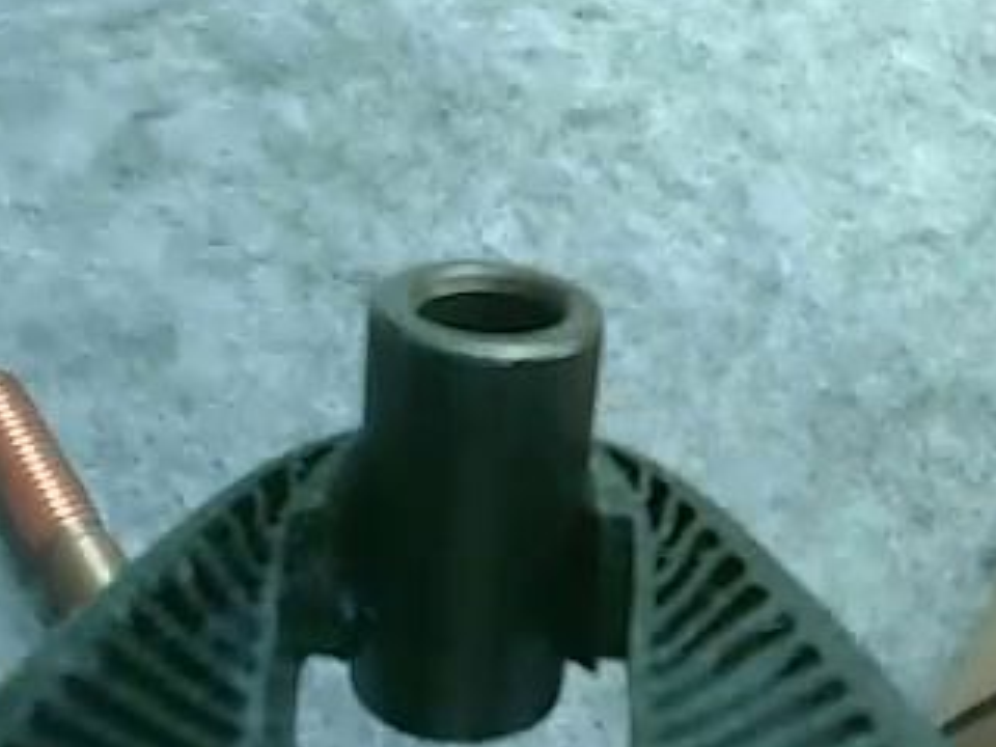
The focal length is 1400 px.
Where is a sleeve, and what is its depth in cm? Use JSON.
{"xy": [477, 462], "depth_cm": 10.7}
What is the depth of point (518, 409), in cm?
10.6
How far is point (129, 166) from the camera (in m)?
0.22
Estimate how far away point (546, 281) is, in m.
0.12
